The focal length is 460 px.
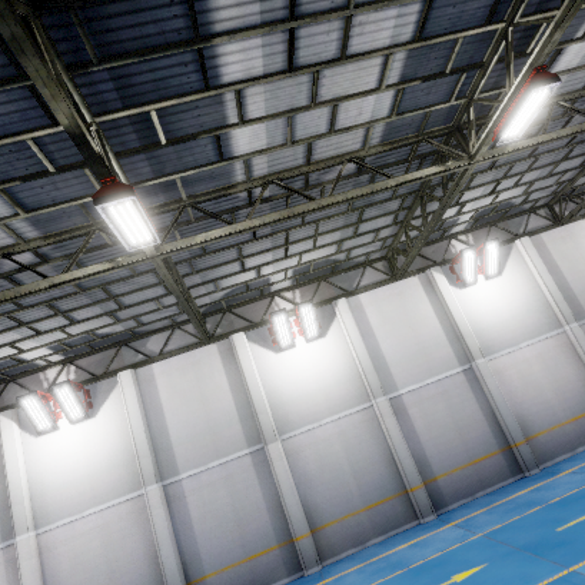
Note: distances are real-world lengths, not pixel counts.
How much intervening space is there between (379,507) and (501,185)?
11.6 metres

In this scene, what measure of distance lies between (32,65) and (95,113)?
7.74 feet

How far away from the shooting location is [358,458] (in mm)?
15456

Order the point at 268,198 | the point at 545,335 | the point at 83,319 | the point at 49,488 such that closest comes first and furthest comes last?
1. the point at 268,198
2. the point at 83,319
3. the point at 49,488
4. the point at 545,335

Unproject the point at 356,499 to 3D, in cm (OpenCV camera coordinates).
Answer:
(216, 680, 1502)

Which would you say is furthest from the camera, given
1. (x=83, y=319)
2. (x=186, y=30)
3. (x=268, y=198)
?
(x=83, y=319)

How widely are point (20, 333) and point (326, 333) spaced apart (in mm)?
9660

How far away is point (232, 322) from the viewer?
17.1m

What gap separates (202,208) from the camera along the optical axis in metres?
9.94

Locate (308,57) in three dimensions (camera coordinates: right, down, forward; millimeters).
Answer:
(283, -3927, 7598)

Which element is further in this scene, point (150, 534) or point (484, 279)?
point (484, 279)

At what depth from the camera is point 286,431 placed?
15.7m

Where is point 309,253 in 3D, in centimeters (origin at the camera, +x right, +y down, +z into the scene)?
(62, -131, 1530)

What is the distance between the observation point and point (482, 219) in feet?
59.5

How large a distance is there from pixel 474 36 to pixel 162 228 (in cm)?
766

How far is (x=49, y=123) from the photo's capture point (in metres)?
7.17

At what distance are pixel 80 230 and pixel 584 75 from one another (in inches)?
485

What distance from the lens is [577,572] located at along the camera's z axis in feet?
24.5

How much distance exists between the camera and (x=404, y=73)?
343 inches

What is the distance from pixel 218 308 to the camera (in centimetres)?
1707

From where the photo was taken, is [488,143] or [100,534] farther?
[100,534]

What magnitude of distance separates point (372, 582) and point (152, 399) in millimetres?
8998
